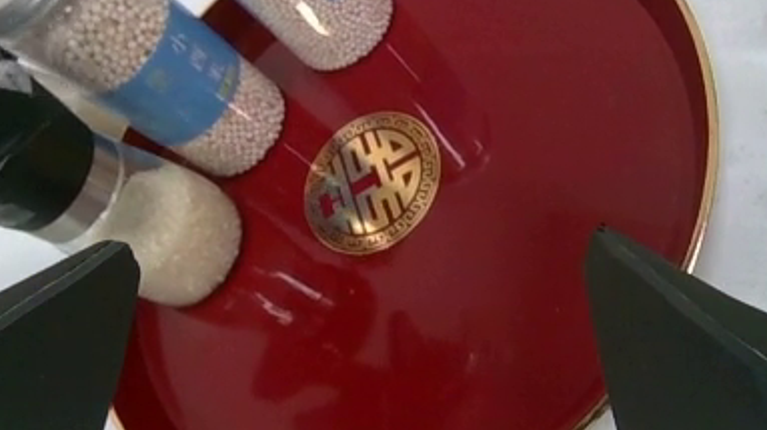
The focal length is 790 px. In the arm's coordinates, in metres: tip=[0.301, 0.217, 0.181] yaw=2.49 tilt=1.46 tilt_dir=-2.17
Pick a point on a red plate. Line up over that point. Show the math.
Red plate: pixel (347, 397)
Going straight down, the gripper lands at: (577, 414)
Offset right in the picture ≈ -0.097 m
Offset up in the picture ≈ 0.024 m
Picture right, in the arm's axes = (cos(yaw), sin(yaw)) = (cos(2.49), sin(2.49)) = (-0.795, 0.606)
Picture up, in the arm's axes = (-sin(yaw), cos(yaw)) = (-0.606, -0.795)
Move = offset right × picture right + offset up × picture up = -0.097 × (-0.795, 0.606) + 0.024 × (-0.606, -0.795) = (0.063, -0.078) m
Goal = tip + move = (0.301, 0.217) + (0.063, -0.078) = (0.364, 0.139) m
Length of the move = √(0.063² + (-0.078)²) = 0.100 m
Lined up to begin with (within 0.02 m)? 0.100 ≥ 0.02, so no
